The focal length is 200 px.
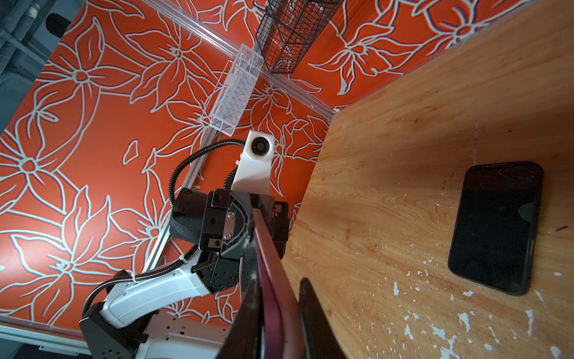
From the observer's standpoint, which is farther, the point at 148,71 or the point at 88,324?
the point at 148,71

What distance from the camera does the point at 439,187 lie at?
0.34 meters

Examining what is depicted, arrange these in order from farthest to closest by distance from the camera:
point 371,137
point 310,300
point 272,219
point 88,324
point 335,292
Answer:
point 371,137 > point 335,292 > point 88,324 > point 272,219 > point 310,300

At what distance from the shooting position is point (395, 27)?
47.9cm

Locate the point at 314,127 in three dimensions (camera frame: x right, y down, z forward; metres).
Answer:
(0.153, -0.192, 0.896)

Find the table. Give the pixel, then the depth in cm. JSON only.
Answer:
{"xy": [388, 186], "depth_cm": 44.1}

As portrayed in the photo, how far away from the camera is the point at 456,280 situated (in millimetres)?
271

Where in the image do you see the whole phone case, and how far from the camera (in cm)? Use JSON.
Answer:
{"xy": [496, 226], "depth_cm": 25.0}

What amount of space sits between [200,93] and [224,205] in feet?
2.16

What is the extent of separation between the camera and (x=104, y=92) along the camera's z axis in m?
0.66

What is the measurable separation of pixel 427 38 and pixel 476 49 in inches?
4.76

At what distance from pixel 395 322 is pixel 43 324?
3.107 feet

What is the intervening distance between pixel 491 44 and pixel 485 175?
250 millimetres

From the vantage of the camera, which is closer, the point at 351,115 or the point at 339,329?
the point at 339,329

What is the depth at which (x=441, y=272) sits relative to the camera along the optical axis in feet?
0.95

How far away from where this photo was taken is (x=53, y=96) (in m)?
0.62

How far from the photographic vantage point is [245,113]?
2.645 feet

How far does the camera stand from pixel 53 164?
61.6cm

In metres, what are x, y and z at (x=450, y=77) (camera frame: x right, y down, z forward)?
(0.346, -0.184, 0.410)
